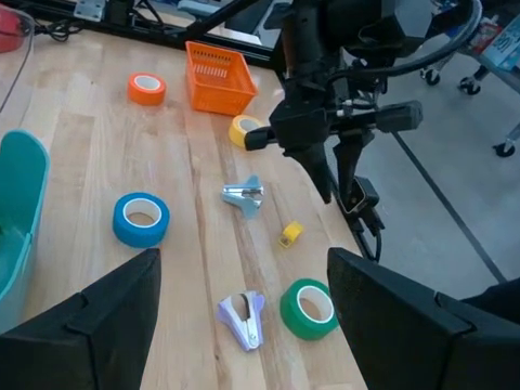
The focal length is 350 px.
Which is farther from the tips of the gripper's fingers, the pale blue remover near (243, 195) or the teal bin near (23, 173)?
pale blue remover

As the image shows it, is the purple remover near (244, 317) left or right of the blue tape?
right

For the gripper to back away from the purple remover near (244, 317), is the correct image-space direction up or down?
up

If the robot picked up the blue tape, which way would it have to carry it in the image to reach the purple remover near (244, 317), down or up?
down

